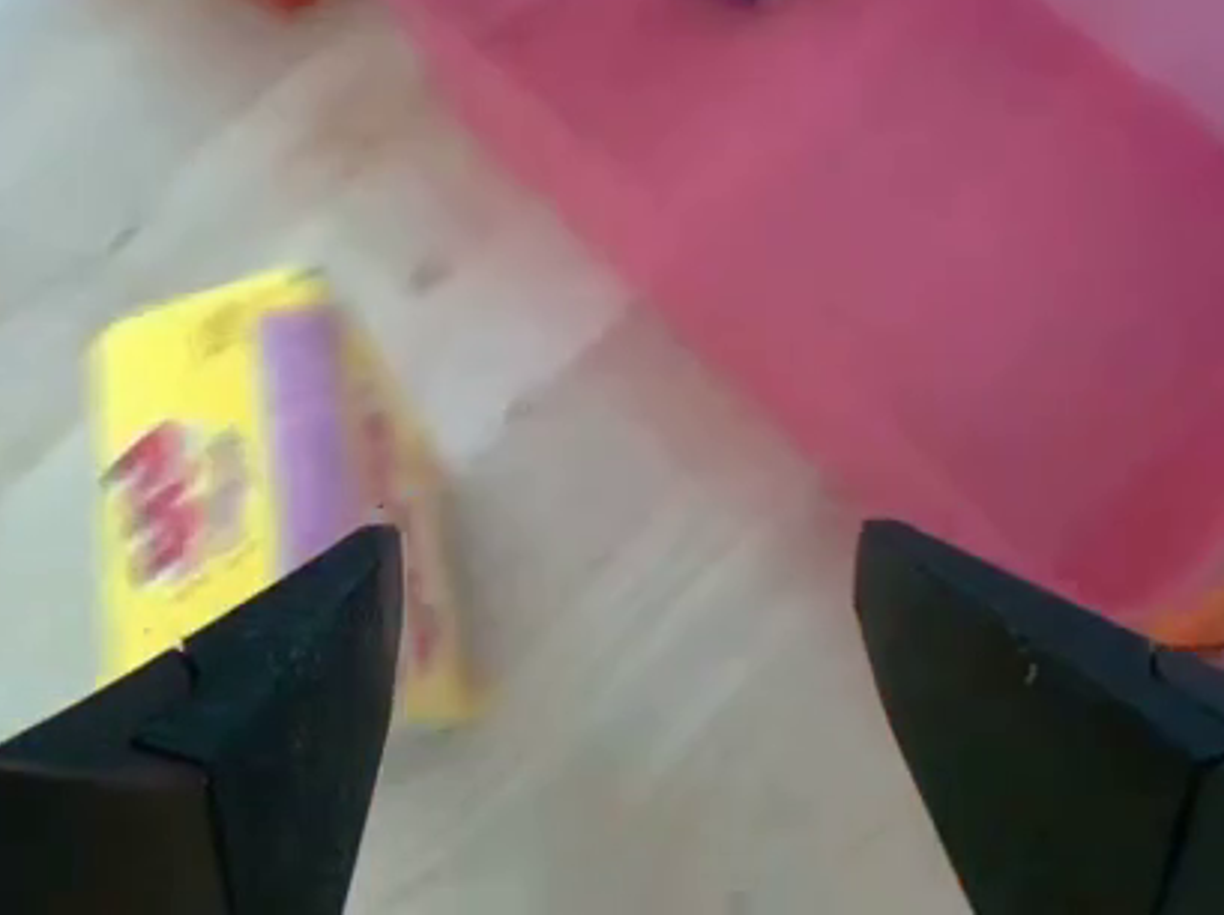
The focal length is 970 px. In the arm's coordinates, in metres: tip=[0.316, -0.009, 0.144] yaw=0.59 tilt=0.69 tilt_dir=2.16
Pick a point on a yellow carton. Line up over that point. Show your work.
Yellow carton: pixel (273, 512)
Going straight down, the gripper lands at: (577, 657)
Error right in the picture ≈ -0.049 m
Error up in the picture ≈ 0.013 m
Picture right, in the arm's axes = (cos(yaw), sin(yaw)) = (cos(0.59), sin(0.59)) = (0.831, 0.556)
Picture up, in the arm's axes = (-sin(yaw), cos(yaw)) = (-0.556, 0.831)
Move = error right * picture right + error up * picture up = -0.049 * (0.831, 0.556) + 0.013 * (-0.556, 0.831) = (-0.048, -0.016) m
Target = tip + move = (0.316, -0.009) + (-0.048, -0.016) = (0.268, -0.025) m
Distance to move = sqrt((-0.048)^2 + (-0.016)^2) = 0.051 m
Lined up to begin with (within 0.02 m)? 0.051 >= 0.02, so no
